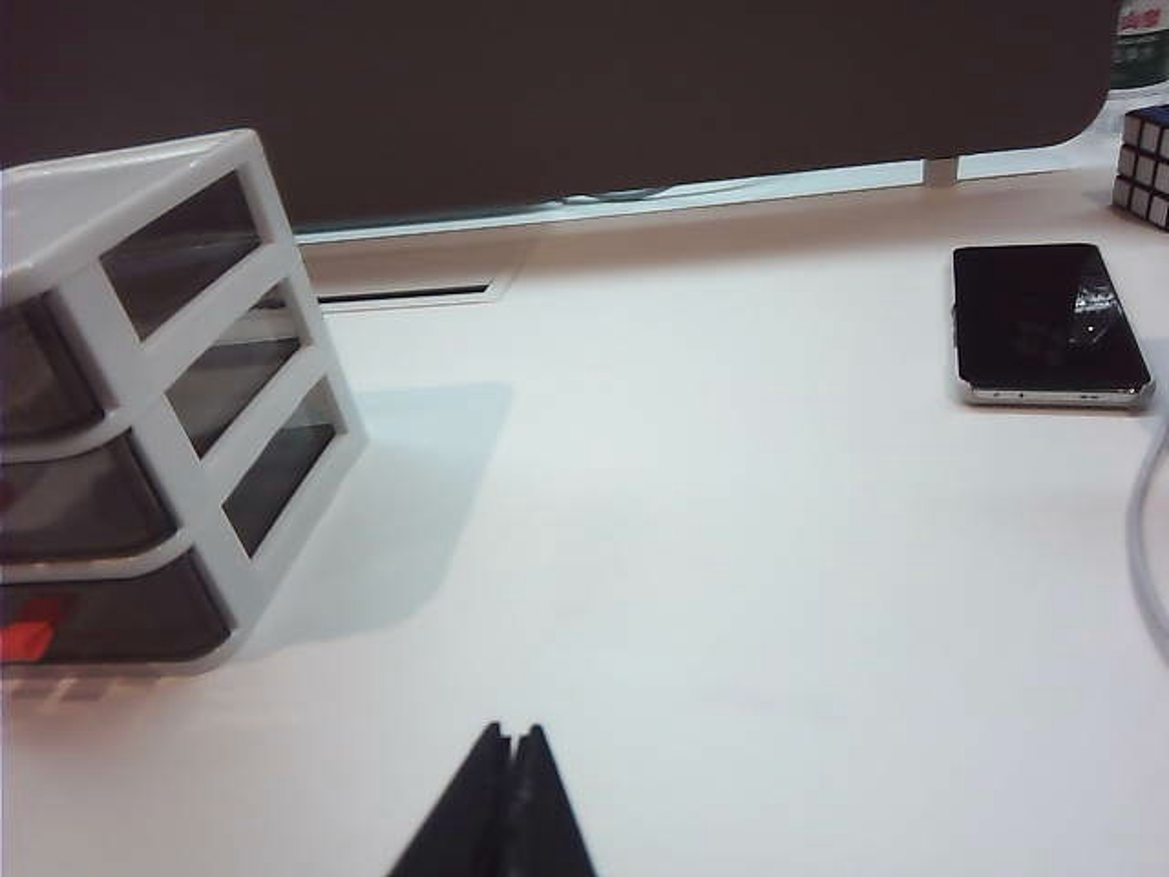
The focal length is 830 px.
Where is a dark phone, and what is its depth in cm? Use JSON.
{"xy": [1045, 324], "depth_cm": 41.2}
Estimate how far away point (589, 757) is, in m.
0.257
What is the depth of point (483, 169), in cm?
66.0
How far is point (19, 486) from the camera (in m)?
0.275
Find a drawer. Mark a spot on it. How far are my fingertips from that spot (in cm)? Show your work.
Where the fingertips would meet: pixel (517, 759), depth ≈ 9.6 cm
Drawer: pixel (148, 404), depth ≈ 27.7 cm
Ahead = object depth - fingertip depth = 27.7 - 9.6 = 18.1 cm
Right of the fingertips ≈ -13.9 cm
Down from the fingertips ≈ -4.7 cm
Distance = sqrt(ahead^2 + right^2 + down^2) = sqrt(18.1^2 + (-13.9)^2 + (-4.7)^2) = 23.3 cm
